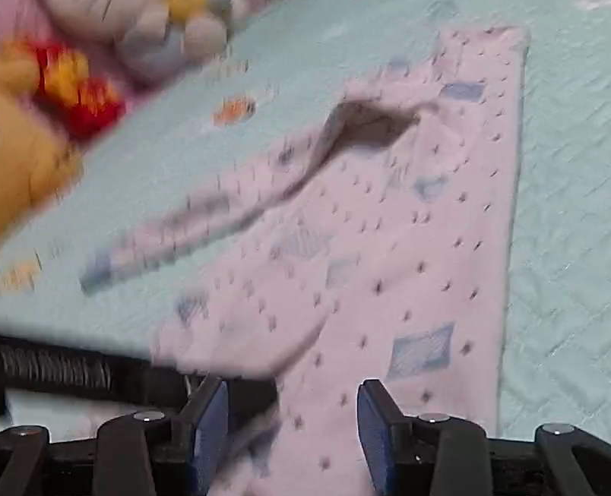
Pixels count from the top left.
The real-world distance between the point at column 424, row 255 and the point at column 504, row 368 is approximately 8 centimeters.
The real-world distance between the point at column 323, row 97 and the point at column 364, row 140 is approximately 21 centimeters.
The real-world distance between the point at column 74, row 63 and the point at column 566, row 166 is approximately 130 centimeters.
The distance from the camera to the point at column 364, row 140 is 41 centimeters.
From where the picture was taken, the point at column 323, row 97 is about 60 centimeters away.
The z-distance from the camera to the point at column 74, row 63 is 128 centimeters.
